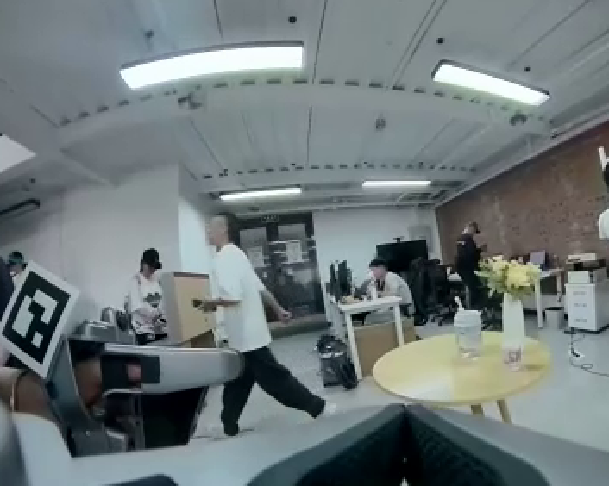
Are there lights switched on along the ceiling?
Yes, there are.
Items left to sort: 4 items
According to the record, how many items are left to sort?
4 items
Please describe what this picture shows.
The picture shows a wide-angle view of an office in which several people are standing, walking or sitting near desks, with a round yellow table and part of a robotic device in the foreground.
Estimate the camera's range to the container at [470, 331]. I need it in feet. Roughly is fine. Digits only.
2
Point [383, 242] vs point [363, 348]: how much deeper into the scene is the first in feet? Roughly is fine. Digits only.
8
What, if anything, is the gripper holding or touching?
Nothing that can be seen.
